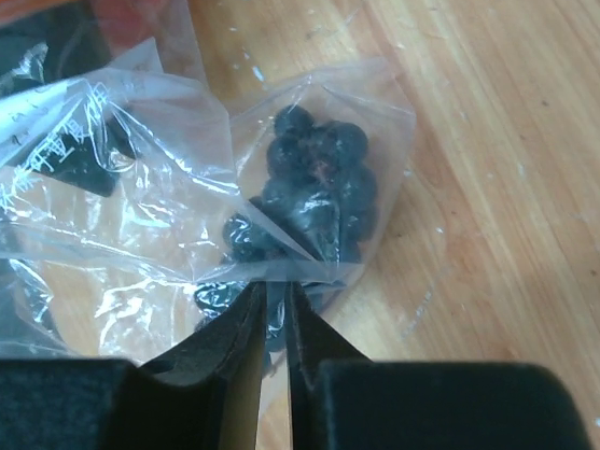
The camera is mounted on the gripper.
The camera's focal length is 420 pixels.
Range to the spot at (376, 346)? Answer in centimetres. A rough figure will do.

21 cm

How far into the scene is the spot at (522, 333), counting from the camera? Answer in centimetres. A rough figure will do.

18 cm

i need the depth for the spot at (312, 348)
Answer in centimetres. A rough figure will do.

8 cm

